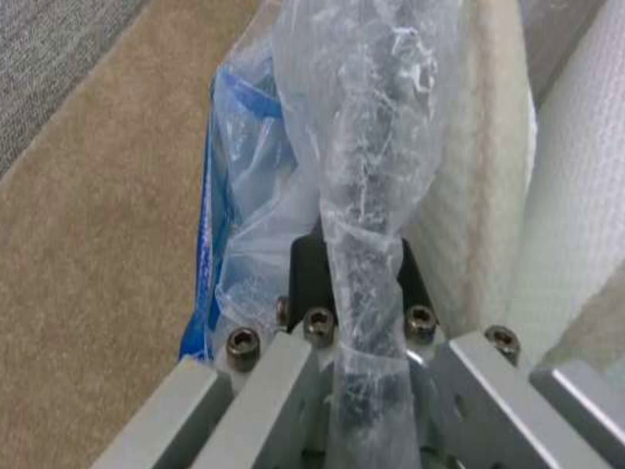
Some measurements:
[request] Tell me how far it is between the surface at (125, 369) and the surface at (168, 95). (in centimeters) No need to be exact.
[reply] Roughly 27 cm.
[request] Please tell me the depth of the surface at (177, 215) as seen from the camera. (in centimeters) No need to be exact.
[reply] Roughly 43 cm.
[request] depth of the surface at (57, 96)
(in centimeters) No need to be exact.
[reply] Roughly 45 cm.
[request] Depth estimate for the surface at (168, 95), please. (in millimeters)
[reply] Roughly 491 mm.
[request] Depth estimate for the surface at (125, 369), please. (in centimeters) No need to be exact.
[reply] Roughly 35 cm.
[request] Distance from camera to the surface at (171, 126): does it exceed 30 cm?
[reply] Yes.
